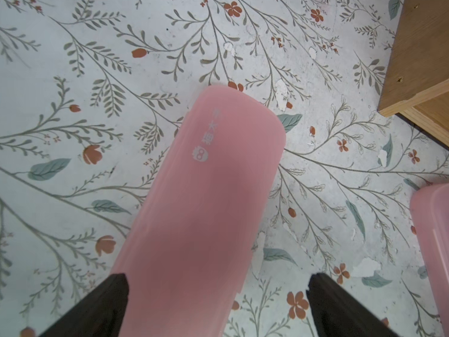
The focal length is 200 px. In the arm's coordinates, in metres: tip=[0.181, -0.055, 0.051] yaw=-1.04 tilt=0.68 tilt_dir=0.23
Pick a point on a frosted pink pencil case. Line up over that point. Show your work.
Frosted pink pencil case: pixel (184, 257)
Going straight down, the gripper lands at: (210, 262)
Offset right in the image: about -0.017 m
Offset up in the image: about 0.004 m
Image right, in the arm's axes = (cos(yaw), sin(yaw)) = (cos(-1.04), sin(-1.04)) = (0.506, -0.862)
Image up, in the arm's axes = (-sin(yaw), cos(yaw)) = (0.862, 0.506)
Move = offset right * image right + offset up * image up = -0.017 * (0.506, -0.862) + 0.004 * (0.862, 0.506) = (-0.005, 0.017) m
Goal = tip + move = (0.181, -0.055) + (-0.005, 0.017) = (0.176, -0.038) m
Length of the move = sqrt((-0.005)^2 + 0.017^2) = 0.018 m
Lined up already (within 0.02 m)? 0.018 < 0.02, so yes
